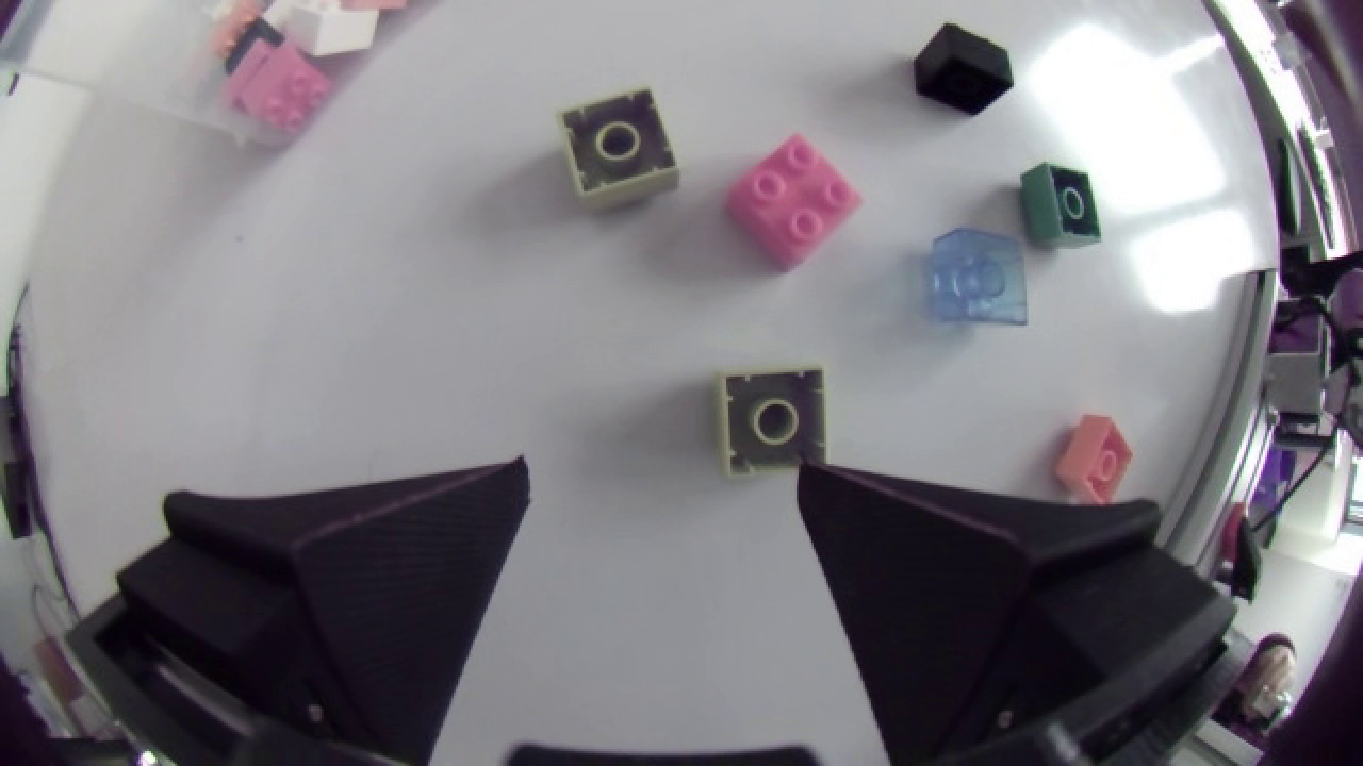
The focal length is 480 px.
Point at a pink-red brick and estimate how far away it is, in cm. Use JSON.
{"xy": [793, 203], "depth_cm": 14.0}
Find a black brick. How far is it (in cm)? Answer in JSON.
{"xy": [963, 67], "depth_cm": 13.2}
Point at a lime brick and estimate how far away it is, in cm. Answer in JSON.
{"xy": [772, 418], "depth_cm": 13.9}
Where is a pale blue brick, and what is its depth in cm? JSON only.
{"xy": [978, 279], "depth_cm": 13.8}
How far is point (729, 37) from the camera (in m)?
0.160
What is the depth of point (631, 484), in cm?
15.8
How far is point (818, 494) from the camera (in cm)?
10.5
